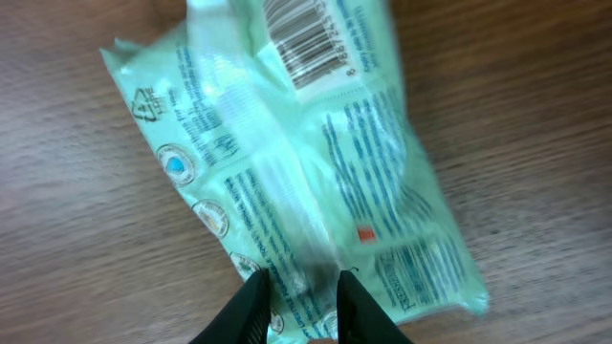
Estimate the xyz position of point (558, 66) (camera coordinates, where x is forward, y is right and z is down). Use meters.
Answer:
(0.110, 0.092, -0.038)

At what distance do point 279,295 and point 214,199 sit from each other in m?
0.038

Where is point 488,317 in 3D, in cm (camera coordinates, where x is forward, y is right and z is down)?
(12.8, 7.7, 6.1)

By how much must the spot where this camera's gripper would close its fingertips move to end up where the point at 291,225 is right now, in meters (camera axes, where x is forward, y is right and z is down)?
(0.005, -0.004, -0.017)

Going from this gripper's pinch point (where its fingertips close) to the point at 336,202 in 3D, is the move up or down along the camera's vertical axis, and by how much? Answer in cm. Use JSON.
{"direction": "up", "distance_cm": 2.5}

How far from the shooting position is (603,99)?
0.370 feet

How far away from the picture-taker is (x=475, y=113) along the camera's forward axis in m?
0.113

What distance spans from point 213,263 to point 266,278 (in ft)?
0.127

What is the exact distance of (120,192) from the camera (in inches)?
4.47

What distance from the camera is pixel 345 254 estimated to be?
101mm

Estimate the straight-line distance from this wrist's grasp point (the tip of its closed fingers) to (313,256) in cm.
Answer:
1.0

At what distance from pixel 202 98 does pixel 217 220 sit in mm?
39

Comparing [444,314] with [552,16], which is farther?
[444,314]

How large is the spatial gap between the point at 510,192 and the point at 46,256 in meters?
0.180

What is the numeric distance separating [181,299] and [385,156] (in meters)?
0.096

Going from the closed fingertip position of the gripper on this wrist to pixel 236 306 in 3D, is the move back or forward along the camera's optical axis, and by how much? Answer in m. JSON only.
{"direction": "back", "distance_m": 0.026}

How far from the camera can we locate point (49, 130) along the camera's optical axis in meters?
0.109

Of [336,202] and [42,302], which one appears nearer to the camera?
[336,202]

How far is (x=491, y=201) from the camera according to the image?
11.9 centimetres

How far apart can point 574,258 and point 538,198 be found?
0.032 meters

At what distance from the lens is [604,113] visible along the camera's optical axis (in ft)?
0.373

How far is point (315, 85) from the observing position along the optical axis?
0.299 feet

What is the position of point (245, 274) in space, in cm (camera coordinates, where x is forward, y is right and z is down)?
(10.3, -1.9, 3.5)

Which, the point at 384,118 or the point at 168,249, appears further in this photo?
the point at 168,249

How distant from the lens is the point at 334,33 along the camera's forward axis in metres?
0.087
